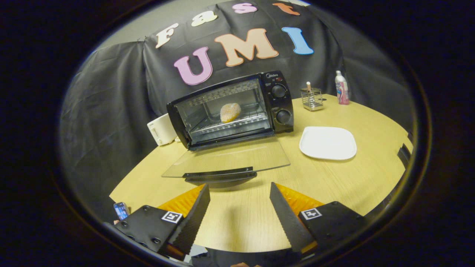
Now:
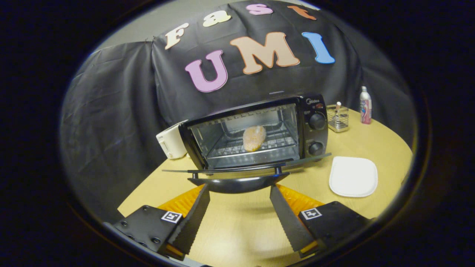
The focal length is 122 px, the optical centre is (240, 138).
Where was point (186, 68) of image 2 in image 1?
[175, 64]
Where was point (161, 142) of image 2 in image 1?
[152, 129]
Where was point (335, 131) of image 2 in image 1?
[310, 109]
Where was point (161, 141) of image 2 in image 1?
[151, 128]
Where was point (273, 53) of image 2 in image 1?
[253, 47]
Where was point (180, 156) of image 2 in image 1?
[169, 141]
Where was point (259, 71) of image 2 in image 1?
[241, 64]
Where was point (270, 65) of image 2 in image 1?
[250, 58]
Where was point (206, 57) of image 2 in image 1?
[193, 53]
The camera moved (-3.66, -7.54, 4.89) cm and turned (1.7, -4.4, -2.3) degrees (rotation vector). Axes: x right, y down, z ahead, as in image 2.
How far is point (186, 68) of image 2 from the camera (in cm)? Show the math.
Same point in image 1: (175, 64)
Lens distortion: too large to triangulate
Estimated depth ≈ 65.7 cm
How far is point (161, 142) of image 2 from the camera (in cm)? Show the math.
Same point in image 1: (152, 129)
Lens distortion: too large to triangulate
Estimated depth ≈ 51.8 cm
